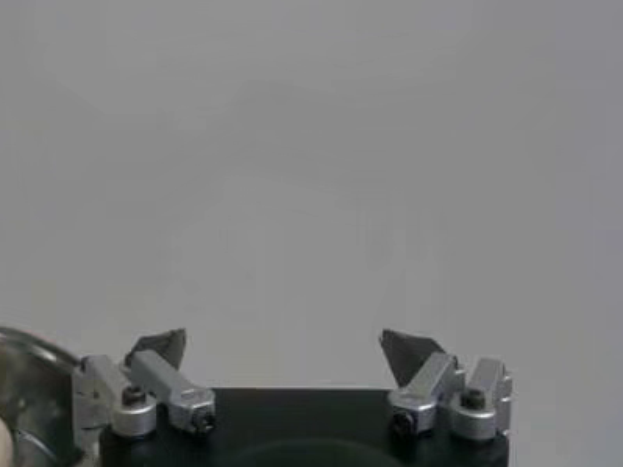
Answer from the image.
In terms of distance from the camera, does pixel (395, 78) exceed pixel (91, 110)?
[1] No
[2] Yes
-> [1]
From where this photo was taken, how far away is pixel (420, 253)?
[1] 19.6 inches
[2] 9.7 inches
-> [1]
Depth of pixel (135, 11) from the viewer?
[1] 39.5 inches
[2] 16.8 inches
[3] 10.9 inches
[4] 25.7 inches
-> [4]
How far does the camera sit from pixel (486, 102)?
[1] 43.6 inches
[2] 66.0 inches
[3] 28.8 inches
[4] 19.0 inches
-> [4]
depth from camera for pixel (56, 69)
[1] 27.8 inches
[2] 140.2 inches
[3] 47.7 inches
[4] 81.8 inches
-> [1]
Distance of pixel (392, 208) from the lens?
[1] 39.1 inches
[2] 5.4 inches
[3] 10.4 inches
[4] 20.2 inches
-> [4]
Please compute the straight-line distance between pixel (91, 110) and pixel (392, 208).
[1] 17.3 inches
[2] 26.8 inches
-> [1]
